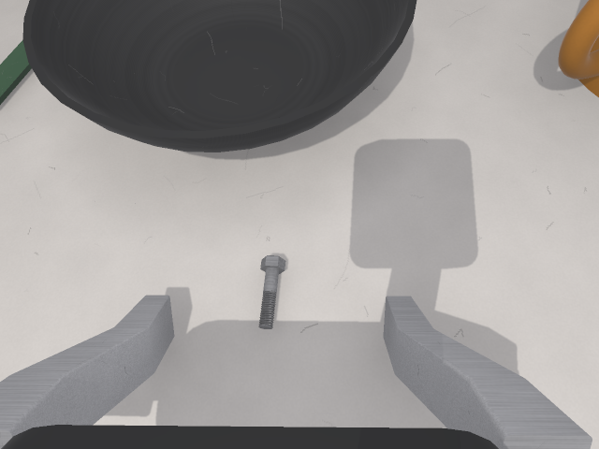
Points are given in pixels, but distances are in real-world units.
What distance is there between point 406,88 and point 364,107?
0.02 metres

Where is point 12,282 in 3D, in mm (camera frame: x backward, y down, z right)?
(-157, 22, -109)

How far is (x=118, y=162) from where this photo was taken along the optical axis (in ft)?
0.60

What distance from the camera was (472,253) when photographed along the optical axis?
154 millimetres

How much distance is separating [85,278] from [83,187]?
0.139 feet

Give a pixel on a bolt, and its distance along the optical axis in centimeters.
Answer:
(270,288), 14.5 centimeters

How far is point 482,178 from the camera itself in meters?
0.17

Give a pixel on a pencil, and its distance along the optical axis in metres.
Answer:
(13, 71), 0.201 metres

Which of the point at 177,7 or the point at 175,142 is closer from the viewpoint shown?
the point at 175,142

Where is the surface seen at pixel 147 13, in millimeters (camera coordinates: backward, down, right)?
(-206, -105, -76)

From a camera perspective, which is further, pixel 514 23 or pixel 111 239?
pixel 514 23

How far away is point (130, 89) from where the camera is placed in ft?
0.61

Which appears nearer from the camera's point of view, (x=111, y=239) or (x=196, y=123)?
(x=111, y=239)

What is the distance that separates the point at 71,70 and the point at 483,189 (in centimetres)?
17.2

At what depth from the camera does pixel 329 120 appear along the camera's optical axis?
187 mm

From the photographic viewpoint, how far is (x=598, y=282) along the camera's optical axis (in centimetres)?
14.7

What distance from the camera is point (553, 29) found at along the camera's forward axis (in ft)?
0.68

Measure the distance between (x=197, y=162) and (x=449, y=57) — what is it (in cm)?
13.1

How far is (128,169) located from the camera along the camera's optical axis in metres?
0.18

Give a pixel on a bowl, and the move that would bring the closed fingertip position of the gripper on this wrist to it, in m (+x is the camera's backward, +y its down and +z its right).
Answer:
(211, 64), offset (-0.063, -0.110, -0.036)
